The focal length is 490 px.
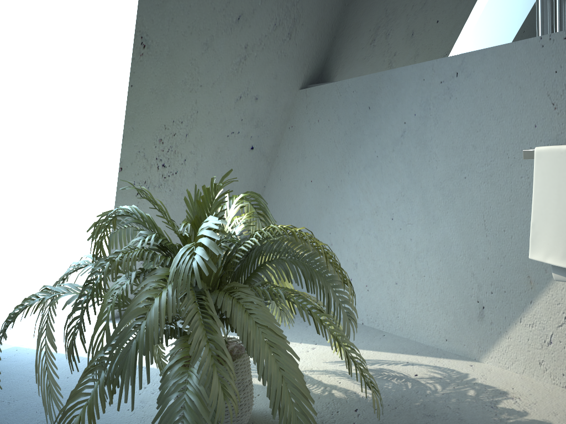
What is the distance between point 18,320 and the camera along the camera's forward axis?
9.65ft

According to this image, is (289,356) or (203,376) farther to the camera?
(289,356)

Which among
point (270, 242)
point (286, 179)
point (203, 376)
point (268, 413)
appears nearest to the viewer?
point (203, 376)

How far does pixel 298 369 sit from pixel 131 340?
17.5 inches

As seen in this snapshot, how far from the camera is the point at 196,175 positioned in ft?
8.52

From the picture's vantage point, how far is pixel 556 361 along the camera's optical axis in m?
1.75

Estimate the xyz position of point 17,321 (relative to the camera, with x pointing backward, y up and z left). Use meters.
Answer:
(-2.93, -0.66, 1.58)

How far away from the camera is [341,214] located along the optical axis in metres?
2.50

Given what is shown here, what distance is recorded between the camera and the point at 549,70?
1.61m

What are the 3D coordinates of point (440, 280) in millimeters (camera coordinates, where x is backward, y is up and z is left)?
(-2088, -291, -672)

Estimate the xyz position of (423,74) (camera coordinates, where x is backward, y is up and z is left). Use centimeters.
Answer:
(-199, 56, -57)

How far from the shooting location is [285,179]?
111 inches

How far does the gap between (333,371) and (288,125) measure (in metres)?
1.35

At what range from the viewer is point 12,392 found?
2125 millimetres

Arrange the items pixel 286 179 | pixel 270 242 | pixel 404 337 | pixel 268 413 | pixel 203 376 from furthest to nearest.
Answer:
pixel 286 179 → pixel 404 337 → pixel 268 413 → pixel 270 242 → pixel 203 376

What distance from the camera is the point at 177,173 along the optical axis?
2.51 m

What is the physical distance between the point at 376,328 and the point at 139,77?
1607 mm

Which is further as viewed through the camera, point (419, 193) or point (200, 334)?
point (419, 193)

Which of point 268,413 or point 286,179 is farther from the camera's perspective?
point 286,179

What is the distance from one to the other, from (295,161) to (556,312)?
149 centimetres

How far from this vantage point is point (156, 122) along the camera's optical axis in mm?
2233

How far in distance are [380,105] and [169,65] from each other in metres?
0.94

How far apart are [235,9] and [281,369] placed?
1.50 m
